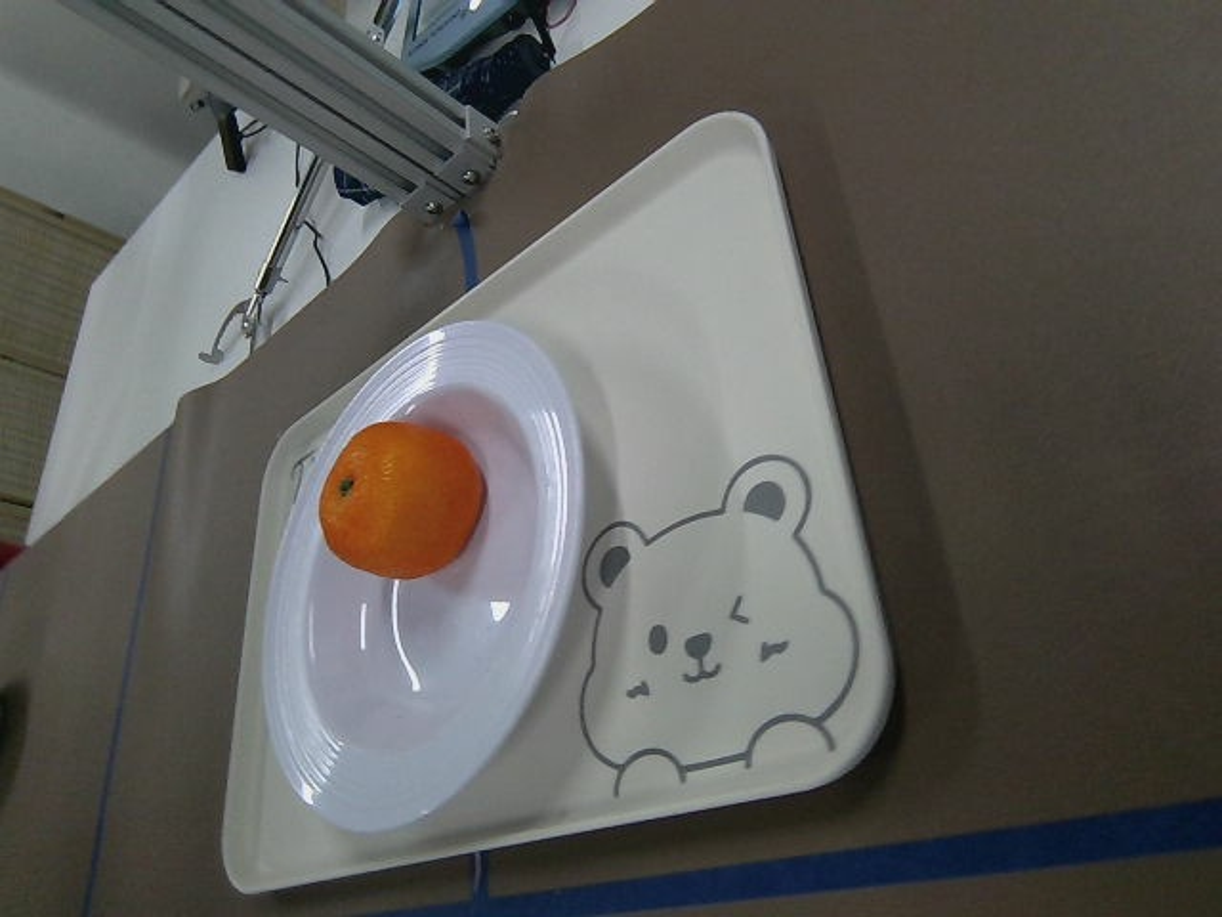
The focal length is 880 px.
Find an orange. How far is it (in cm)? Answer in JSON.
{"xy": [400, 501], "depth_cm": 38.0}
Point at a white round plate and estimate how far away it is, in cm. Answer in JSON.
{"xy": [419, 705], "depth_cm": 40.2}
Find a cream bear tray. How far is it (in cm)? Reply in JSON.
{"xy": [764, 346], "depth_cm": 32.8}
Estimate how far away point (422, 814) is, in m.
0.347
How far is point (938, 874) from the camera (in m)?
0.233
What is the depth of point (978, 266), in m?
0.278
